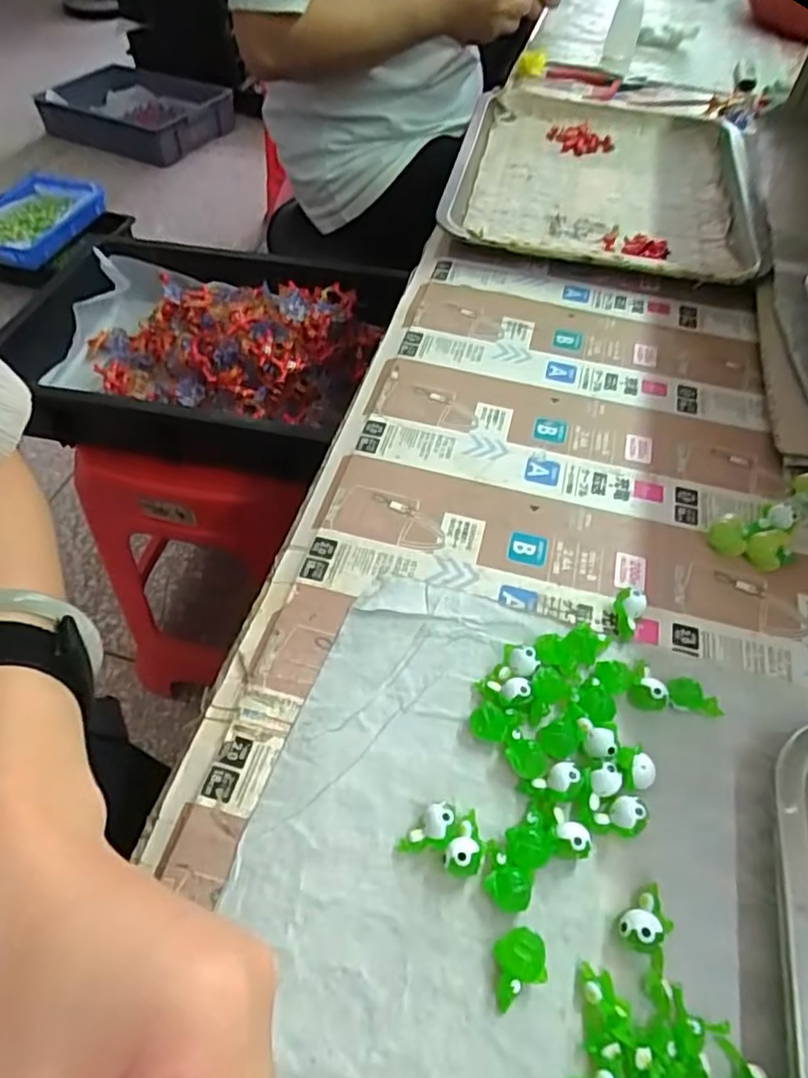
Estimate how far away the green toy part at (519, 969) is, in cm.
23.3
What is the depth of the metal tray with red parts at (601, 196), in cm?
57.6
